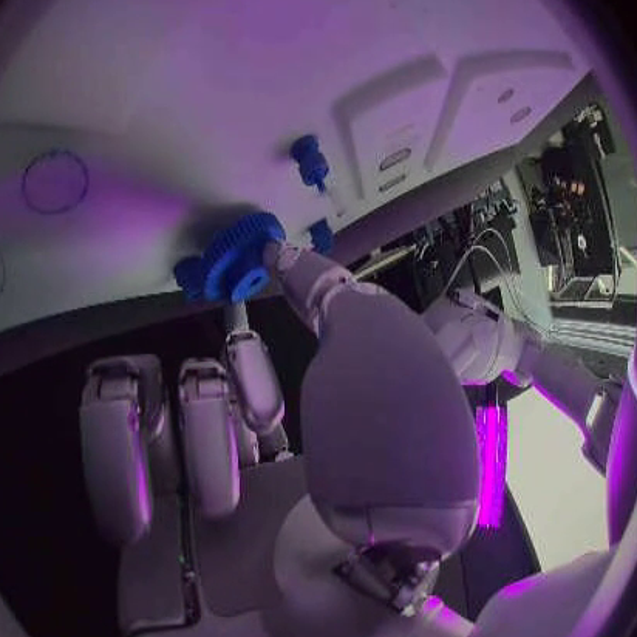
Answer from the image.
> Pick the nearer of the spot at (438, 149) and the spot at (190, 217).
the spot at (190, 217)
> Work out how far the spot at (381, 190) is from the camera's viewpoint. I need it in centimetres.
approx. 17.6 cm
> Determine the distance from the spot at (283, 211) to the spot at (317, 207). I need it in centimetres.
approx. 3.5 cm
